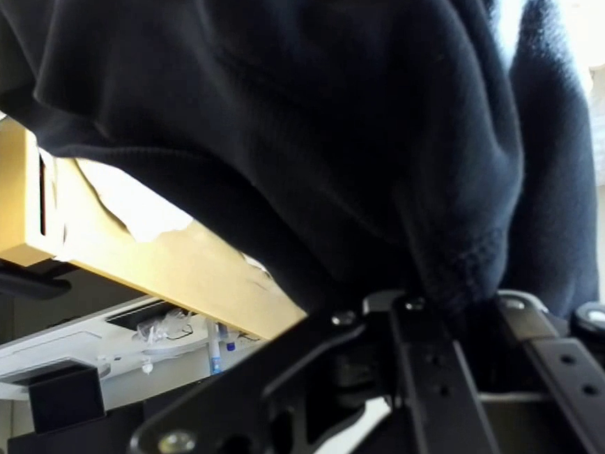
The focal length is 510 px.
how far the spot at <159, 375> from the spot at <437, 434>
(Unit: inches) Roughly 107.1 in.
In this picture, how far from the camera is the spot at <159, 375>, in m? Looks like 2.599 m.
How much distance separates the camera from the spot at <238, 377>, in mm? I'd estimate 102 mm.
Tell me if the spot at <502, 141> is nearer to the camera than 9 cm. Nope
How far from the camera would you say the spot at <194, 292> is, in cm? Approximately 122.2 cm.
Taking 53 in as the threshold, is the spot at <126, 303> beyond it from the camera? Yep
